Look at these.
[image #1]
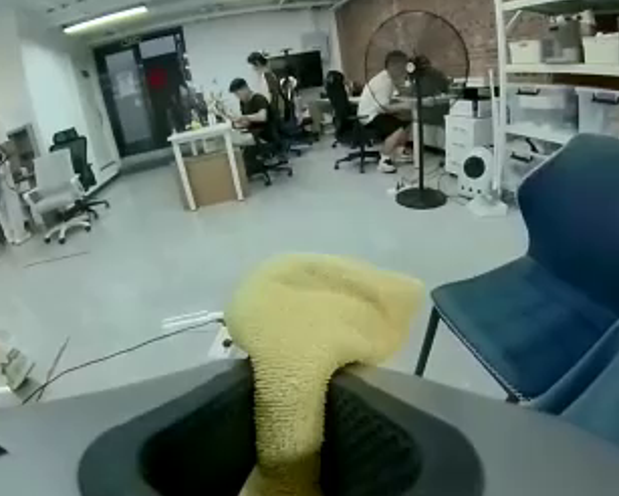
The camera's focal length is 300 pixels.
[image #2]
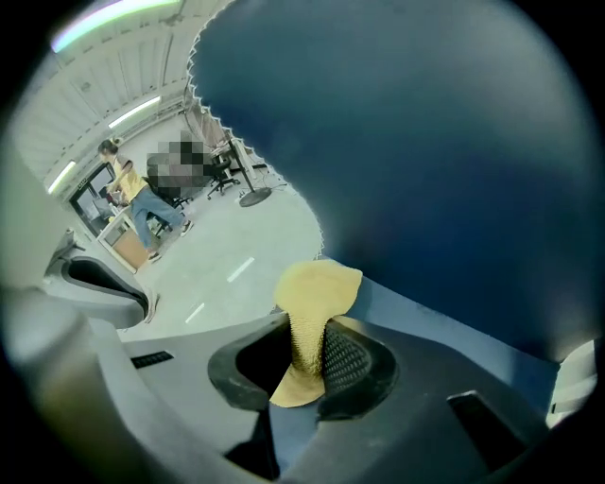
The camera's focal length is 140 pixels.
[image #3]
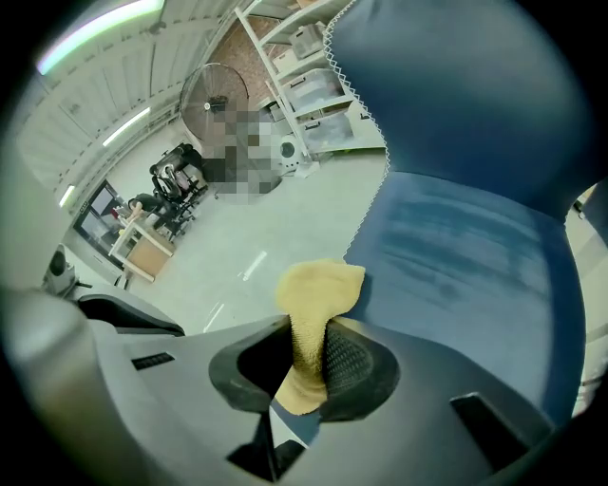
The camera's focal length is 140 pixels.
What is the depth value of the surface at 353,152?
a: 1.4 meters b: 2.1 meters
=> a
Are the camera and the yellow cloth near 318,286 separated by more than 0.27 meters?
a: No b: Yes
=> a
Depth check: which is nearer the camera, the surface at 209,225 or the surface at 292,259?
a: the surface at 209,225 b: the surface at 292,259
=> b
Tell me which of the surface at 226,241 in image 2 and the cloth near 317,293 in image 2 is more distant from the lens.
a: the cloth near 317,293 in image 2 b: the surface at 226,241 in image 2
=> b
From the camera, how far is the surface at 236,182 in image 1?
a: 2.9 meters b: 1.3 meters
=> a
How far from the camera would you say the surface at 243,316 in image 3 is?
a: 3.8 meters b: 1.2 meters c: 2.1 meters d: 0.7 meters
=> d
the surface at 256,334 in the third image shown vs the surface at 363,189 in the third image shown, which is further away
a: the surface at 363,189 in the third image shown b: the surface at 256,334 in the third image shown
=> a
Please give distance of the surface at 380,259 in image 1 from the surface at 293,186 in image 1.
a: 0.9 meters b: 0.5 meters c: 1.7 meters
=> c
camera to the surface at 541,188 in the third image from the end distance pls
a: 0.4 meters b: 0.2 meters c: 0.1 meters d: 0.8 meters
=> d
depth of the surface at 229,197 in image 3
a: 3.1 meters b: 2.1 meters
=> b
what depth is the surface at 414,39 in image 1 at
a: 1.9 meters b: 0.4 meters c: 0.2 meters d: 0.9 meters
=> a
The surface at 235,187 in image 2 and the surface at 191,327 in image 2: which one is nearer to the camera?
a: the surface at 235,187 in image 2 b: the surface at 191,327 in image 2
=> b
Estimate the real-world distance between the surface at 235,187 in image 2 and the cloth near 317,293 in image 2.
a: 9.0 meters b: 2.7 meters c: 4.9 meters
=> b
